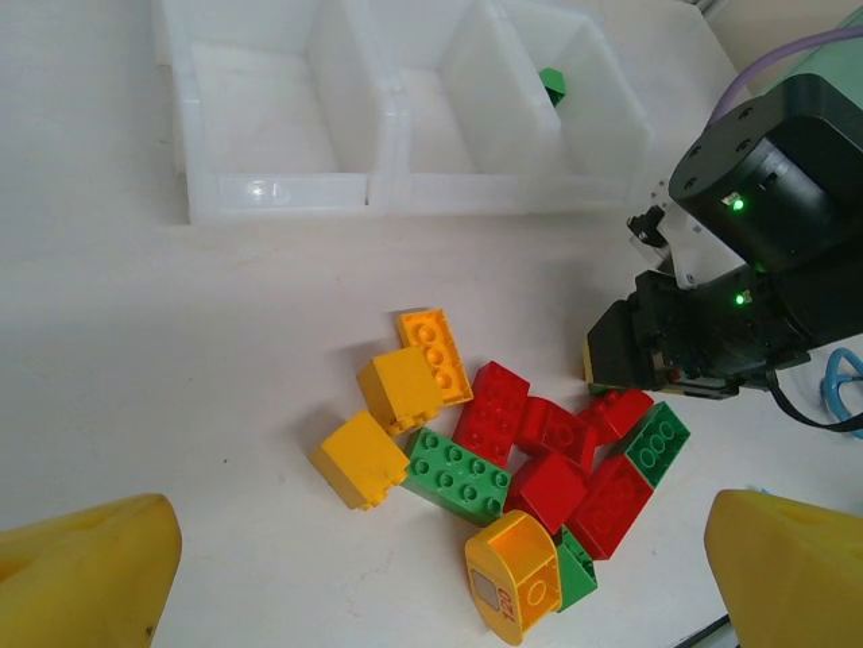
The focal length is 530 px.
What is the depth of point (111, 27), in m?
0.352
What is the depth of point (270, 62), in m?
0.395
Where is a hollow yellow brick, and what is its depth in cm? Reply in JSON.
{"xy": [397, 384], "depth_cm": 29.7}
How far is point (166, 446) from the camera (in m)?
0.264
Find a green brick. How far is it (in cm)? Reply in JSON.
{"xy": [448, 475], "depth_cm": 29.9}
